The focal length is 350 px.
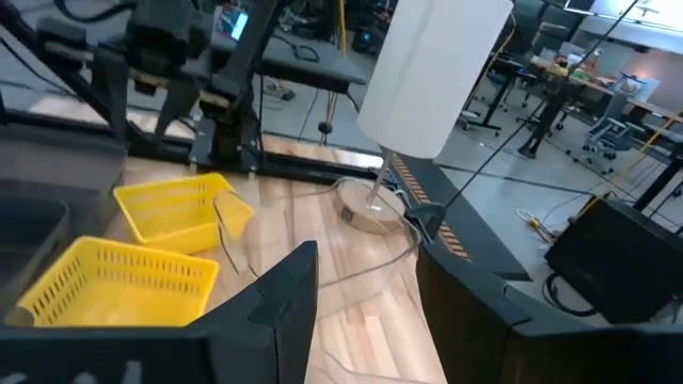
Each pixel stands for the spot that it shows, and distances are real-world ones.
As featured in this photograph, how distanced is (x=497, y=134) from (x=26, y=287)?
16.510 ft

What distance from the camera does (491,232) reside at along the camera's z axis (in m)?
2.495

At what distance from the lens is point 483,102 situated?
4922 mm

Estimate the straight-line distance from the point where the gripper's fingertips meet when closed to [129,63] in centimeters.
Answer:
34.1

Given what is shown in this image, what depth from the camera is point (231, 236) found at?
1.656 feet

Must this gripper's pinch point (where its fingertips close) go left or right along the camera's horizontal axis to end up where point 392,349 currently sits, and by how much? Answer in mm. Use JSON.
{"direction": "right", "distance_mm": 57}

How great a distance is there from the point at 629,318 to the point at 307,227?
228.6cm

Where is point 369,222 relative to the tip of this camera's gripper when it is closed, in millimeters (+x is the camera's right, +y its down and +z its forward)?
(43, 34, 517)

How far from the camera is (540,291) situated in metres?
2.078

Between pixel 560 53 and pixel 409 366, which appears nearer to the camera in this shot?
pixel 409 366

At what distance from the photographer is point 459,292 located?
0.248ft

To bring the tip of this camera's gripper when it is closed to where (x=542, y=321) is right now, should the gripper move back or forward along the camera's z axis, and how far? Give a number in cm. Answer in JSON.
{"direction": "back", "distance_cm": 5.1}

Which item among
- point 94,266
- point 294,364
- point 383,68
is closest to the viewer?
point 294,364

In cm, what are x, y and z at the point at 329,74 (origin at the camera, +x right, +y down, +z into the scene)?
(-3.0, -33.9, 97.9)

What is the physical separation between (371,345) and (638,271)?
2.190 meters

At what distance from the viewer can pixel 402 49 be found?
0.489m

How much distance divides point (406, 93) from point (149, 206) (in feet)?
1.314

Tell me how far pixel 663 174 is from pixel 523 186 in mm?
1040

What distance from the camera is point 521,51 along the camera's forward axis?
13.713 feet

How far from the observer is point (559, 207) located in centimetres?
326.3

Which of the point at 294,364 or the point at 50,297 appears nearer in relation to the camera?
the point at 294,364

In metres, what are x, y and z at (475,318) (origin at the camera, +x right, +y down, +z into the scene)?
(0.027, 0.025, 0.069)

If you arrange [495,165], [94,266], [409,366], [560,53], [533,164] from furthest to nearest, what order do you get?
[560,53] → [533,164] → [495,165] → [409,366] → [94,266]

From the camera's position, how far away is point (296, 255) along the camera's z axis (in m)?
0.093

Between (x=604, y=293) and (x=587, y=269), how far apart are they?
0.157 meters

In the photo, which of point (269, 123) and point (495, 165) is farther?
point (495, 165)

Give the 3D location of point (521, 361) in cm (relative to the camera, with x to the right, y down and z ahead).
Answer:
(2.9, 2.7, 5.5)
